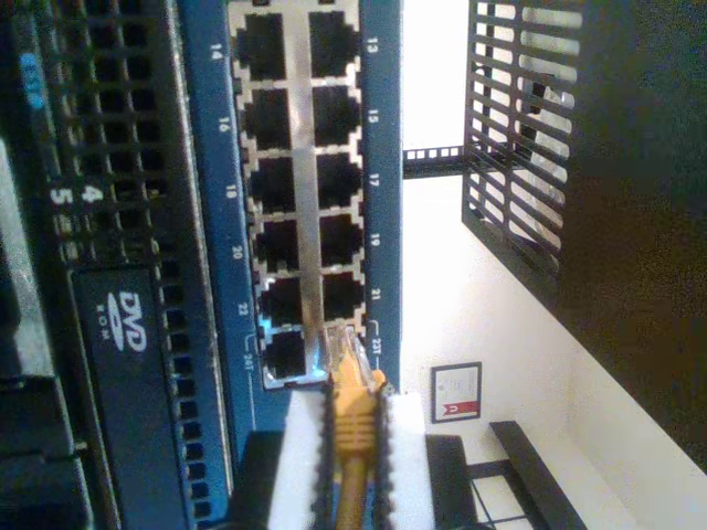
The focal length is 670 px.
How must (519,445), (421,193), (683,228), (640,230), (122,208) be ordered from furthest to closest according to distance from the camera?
(519,445) → (421,193) → (640,230) → (683,228) → (122,208)

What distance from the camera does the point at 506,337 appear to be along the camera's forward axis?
346.8 centimetres

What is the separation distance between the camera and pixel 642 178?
32.2cm

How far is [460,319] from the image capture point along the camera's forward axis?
3.282m

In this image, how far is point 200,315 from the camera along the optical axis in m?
0.143

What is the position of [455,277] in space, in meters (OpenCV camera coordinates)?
(0.428, 0.068, 3.060)

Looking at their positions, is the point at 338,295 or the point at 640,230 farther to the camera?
the point at 640,230

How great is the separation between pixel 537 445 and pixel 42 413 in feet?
12.456

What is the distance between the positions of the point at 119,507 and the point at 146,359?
40 millimetres

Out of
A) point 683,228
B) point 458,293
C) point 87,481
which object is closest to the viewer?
point 87,481

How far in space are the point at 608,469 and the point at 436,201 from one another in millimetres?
1611

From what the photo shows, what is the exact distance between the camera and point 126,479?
0.504 feet

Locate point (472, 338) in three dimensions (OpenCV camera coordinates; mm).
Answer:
(563, 386, 3425)

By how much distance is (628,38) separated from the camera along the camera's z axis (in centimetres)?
32.4

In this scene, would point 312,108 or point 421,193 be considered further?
point 421,193

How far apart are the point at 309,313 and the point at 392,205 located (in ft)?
0.105

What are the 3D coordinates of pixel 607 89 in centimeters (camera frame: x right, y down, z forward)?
(12.5, -8.8, 34.5)

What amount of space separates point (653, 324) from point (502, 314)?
3.121 metres

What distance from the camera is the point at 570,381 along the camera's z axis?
363.3 centimetres

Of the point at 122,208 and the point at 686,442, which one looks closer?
the point at 122,208

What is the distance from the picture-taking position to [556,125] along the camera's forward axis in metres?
0.407

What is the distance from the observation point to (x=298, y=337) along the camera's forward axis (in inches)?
6.35

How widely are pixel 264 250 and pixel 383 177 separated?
0.104 ft
